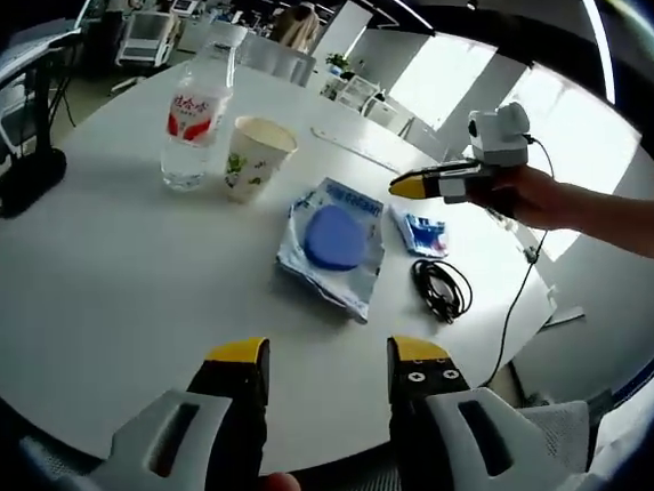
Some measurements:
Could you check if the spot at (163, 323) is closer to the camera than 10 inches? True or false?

True

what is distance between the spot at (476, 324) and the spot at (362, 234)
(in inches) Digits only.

10.2

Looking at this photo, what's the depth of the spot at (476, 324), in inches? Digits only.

13.4

